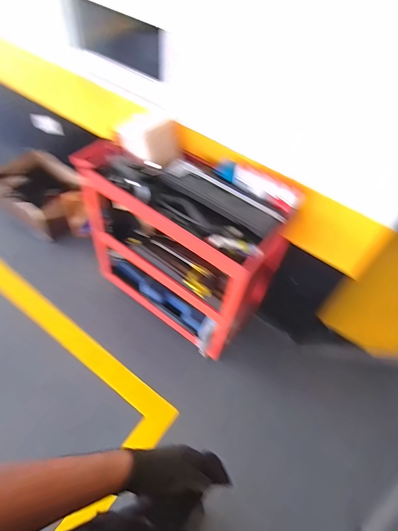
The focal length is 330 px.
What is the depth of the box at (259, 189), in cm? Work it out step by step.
Opposite edges: (220, 162), (298, 206)
True span ≈ 30.6 cm
Apparent span = sqrt((298 - 220)^2 + (206 - 162)^2) = 90 px
Distance = focal length * true span / apparent span = 330 * 30.6 / 90 = 112.2 cm
